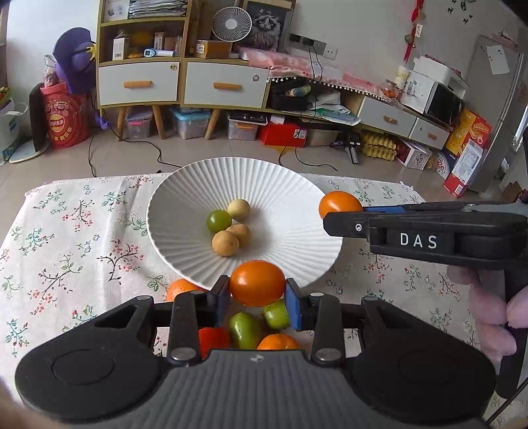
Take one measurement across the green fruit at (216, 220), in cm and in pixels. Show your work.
Real size ≈ 2.7 cm
Endpoints: (207, 225), (229, 214)
Apparent size = √((229 − 207)² + (225 − 214)²) = 25 px
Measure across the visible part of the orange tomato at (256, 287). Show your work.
Real size ≈ 2.9 cm
Endpoints: (256, 307), (258, 259)
Apparent size = √((258 − 256)² + (307 − 259)²) = 48 px
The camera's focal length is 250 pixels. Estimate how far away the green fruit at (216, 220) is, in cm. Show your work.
Depth = focal length × real size ÷ apparent size = 250 × 2.7 ÷ 25 = 27.0 cm
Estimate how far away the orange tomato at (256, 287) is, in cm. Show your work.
Depth = focal length × real size ÷ apparent size = 250 × 2.9 ÷ 48 = 15.1 cm
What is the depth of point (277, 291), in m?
0.142
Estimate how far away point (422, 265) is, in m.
0.301
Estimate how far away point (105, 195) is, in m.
0.283
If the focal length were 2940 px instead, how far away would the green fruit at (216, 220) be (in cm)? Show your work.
Depth = focal length × real size ÷ apparent size = 2940 × 2.7 ÷ 25 = 317.5 cm
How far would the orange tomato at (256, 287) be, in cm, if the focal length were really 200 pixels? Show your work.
Depth = focal length × real size ÷ apparent size = 200 × 2.9 ÷ 48 = 12.1 cm
